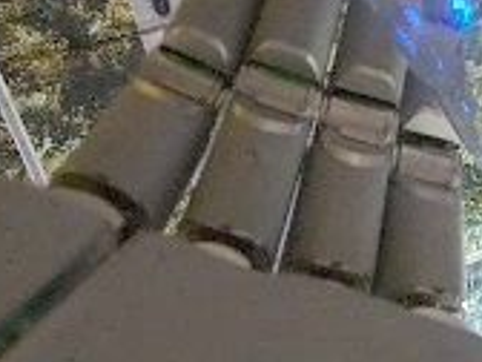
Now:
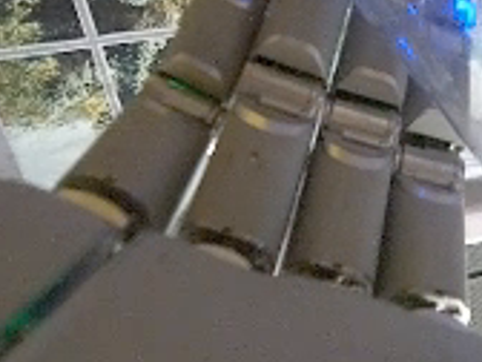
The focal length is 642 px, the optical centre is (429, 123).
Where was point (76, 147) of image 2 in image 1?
out of view
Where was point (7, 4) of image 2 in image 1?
hidden
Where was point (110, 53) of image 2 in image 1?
out of view
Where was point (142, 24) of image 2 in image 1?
hidden
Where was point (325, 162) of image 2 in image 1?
moved
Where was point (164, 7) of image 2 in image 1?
hidden
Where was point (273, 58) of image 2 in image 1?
moved
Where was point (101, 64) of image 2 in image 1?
out of view
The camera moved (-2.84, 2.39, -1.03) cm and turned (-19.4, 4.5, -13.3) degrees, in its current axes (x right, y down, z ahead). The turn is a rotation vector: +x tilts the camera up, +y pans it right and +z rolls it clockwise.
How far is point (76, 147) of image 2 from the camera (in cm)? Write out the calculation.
In image 1: out of view, so can't triangulate
Depth: about 73.5 cm
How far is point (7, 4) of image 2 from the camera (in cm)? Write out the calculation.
In image 1: hidden, so can't triangulate
Depth: about 60.9 cm
